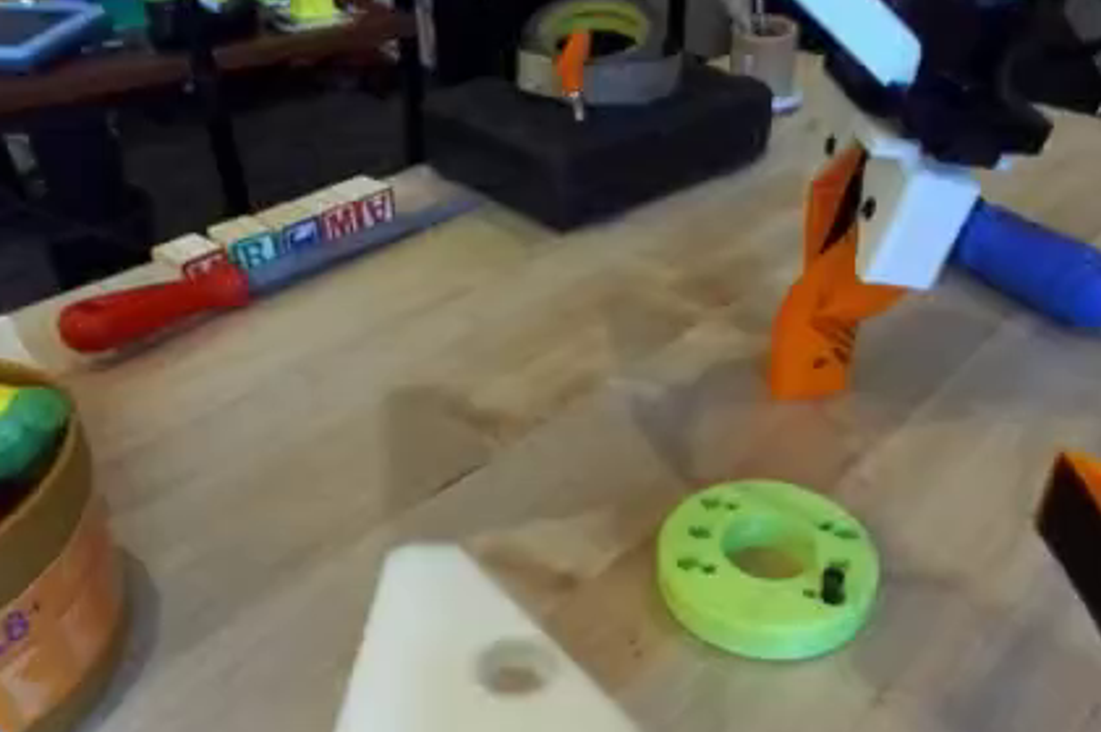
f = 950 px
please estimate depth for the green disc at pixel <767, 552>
40.7 centimeters
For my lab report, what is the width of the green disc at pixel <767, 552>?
8.6 centimeters
